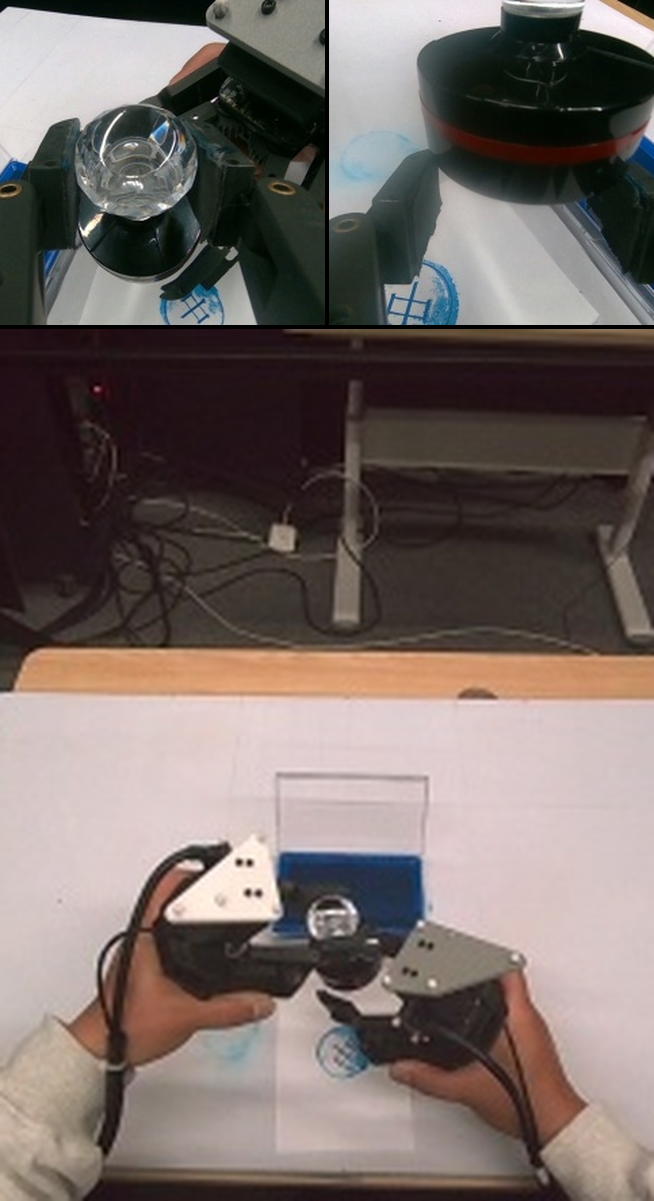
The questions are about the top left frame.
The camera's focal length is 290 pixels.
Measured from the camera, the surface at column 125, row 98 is 349 mm away.
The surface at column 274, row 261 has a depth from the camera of 67 mm.
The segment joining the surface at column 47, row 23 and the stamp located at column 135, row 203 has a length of 491 mm.
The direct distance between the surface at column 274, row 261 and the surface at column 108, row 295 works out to 166 mm.
